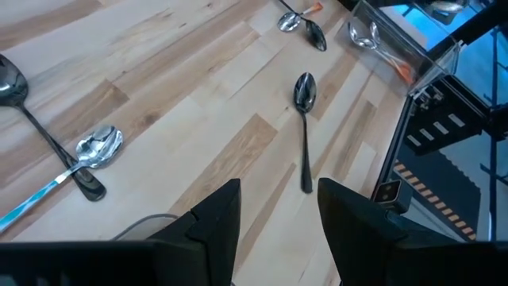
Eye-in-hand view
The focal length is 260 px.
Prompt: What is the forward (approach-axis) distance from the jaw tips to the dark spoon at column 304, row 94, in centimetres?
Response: Something like 34.1 cm.

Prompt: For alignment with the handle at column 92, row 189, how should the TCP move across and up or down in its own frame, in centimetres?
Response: Aligning the claw with the handle at column 92, row 189 in the gripper's frame takes 18.6 cm to the left and 8.1 cm down.

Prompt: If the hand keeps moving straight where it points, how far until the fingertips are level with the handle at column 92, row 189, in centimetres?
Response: About 14.3 cm, forward only.

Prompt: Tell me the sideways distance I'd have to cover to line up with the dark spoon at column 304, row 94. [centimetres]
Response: 6.9 cm to the right to line up with the dark spoon at column 304, row 94.

